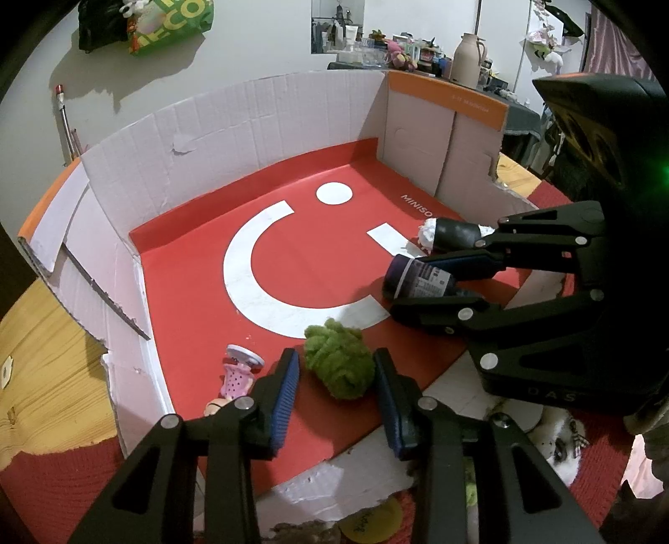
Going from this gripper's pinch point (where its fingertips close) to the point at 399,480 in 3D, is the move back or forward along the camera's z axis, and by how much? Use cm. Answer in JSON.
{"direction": "back", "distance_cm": 3.3}

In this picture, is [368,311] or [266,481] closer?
[266,481]

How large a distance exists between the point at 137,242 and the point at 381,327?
20.0 centimetres

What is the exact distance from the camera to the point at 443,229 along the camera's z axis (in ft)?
0.539

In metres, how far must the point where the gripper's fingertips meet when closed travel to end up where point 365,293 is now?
0.048

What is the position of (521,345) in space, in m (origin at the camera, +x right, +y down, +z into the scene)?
(0.069, 0.021, 0.078)

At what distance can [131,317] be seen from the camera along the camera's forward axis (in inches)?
5.23

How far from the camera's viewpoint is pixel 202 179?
0.179 m

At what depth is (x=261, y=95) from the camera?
0.161 m

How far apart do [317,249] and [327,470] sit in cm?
14.0

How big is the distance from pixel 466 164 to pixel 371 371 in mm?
175

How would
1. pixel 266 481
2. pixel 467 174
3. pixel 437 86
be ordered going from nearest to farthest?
pixel 266 481, pixel 437 86, pixel 467 174

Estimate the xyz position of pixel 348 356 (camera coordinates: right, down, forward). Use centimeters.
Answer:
(0.5, 3.0, 11.4)

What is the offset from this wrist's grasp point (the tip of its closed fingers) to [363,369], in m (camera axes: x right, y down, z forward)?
(0.012, 0.001, -0.017)

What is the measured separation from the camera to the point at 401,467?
10.1 centimetres

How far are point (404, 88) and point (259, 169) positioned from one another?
0.149 meters

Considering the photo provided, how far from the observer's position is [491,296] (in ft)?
0.519

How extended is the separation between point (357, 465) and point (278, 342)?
0.259ft

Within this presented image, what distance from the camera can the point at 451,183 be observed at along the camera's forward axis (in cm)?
19.6

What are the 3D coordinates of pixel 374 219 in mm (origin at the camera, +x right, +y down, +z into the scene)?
(31, -57, 201)

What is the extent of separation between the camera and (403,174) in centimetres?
23.8

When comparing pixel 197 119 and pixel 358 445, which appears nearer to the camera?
pixel 358 445

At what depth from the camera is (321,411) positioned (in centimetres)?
11.9

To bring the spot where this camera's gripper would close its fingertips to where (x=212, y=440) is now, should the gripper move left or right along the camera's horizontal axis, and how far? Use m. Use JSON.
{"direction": "left", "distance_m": 0.037}

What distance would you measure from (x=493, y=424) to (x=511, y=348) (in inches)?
1.21

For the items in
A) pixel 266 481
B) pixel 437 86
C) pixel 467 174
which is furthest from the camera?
pixel 467 174

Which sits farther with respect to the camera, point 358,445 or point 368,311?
point 368,311
